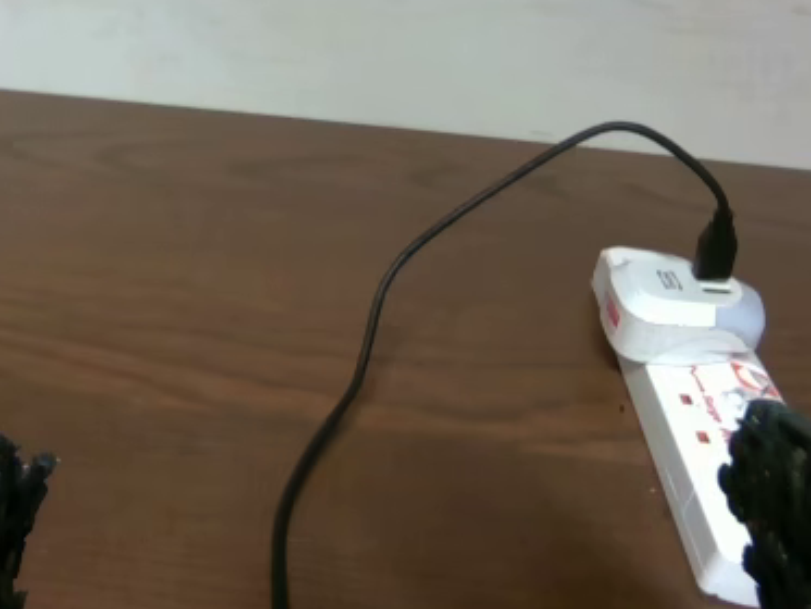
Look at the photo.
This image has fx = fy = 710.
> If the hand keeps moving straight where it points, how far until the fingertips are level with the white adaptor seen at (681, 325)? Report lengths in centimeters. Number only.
20.3
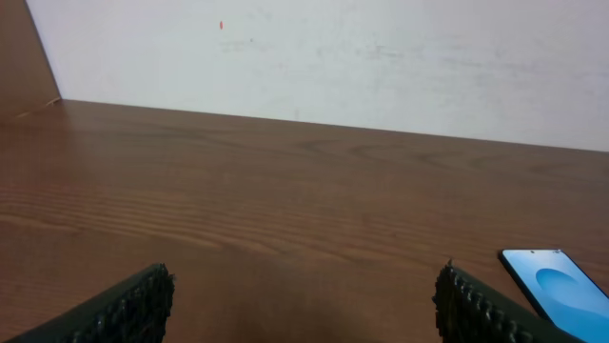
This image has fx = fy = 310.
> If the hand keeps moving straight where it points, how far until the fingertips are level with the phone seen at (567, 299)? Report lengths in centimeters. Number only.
13.5
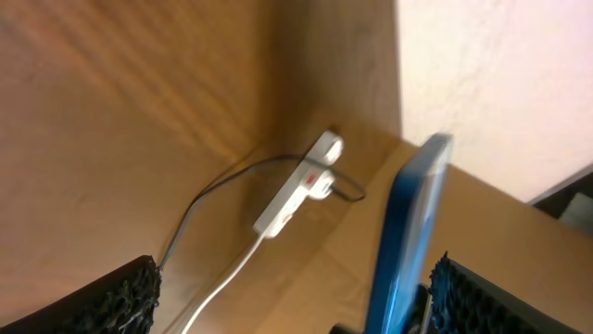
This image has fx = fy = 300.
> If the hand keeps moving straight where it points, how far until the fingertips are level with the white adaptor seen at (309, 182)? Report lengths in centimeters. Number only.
34.6
